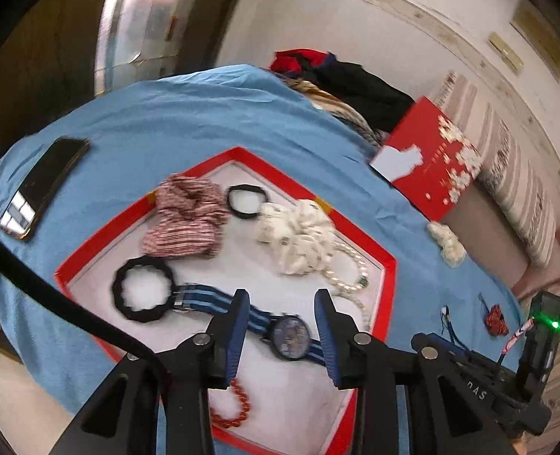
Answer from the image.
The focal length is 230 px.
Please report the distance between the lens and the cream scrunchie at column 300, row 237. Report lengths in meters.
approx. 0.22m

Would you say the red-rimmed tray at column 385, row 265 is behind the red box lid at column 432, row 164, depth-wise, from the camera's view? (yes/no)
no

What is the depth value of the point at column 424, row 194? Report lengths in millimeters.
approx. 463mm

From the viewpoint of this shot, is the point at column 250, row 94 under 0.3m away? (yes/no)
no

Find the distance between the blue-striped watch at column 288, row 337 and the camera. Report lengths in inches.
approx. 7in

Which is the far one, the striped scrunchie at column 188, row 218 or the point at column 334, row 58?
the point at column 334, row 58

